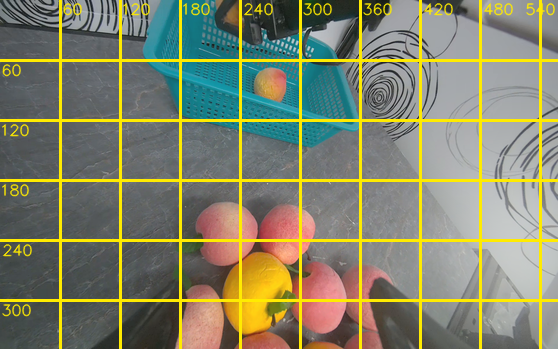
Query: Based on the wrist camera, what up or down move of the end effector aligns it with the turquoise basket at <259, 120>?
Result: I'd say 15 millimetres up.
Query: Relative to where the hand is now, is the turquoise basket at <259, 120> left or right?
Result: Left for the turquoise basket at <259, 120>.
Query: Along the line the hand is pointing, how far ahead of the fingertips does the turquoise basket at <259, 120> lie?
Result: 285 millimetres ahead.
